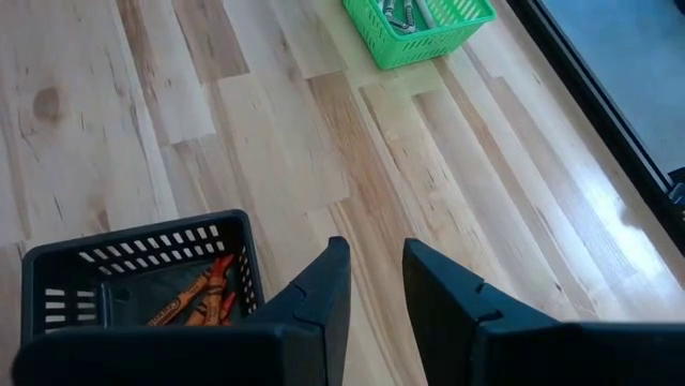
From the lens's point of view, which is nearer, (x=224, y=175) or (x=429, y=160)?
(x=224, y=175)

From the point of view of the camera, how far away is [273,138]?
0.945 feet

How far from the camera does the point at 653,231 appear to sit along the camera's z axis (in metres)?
0.333

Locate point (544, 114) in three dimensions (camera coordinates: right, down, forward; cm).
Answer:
(20.3, -8.2, 35.9)

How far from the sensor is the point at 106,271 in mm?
215

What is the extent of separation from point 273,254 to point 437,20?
29.1 centimetres

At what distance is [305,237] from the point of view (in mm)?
264

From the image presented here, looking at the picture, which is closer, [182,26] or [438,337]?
[438,337]

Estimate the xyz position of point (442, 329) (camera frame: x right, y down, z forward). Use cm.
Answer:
(2.0, 2.9, 7.4)

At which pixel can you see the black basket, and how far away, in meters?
(140,280), 0.228 meters

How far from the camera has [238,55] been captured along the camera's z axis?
0.310 m

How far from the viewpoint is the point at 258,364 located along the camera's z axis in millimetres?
35

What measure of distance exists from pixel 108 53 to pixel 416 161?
27.5 centimetres

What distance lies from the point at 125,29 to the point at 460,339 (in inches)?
14.06

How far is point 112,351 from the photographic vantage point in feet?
0.113

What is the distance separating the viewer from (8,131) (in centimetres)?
24.8

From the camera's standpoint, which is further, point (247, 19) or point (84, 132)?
point (247, 19)

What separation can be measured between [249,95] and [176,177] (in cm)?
9.2
